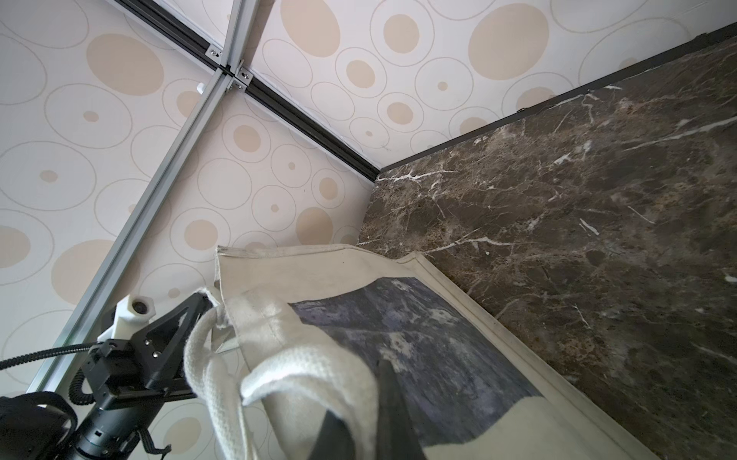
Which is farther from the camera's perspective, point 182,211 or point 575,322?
point 182,211

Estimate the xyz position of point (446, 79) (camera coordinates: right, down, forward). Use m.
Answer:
(0.137, -0.245, 0.453)

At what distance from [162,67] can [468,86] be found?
58.9 cm

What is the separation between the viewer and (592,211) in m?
0.30

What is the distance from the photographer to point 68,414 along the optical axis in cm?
26.5

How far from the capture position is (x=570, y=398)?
0.798 ft

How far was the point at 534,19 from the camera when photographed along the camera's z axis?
1.113 ft

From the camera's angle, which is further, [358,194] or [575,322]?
[358,194]

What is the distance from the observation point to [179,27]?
50.4 centimetres

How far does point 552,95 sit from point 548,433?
0.50 m

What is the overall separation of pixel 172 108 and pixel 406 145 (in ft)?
1.65

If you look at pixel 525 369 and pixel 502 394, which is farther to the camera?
pixel 525 369

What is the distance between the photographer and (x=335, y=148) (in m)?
0.70

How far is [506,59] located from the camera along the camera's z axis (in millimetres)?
395

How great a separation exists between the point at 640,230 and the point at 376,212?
46.9 cm

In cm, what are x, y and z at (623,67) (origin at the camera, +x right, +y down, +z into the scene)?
(34.8, -20.6, 35.1)

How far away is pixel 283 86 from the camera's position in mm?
588

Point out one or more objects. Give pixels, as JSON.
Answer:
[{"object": "thick white handle", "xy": [278, 370]}]
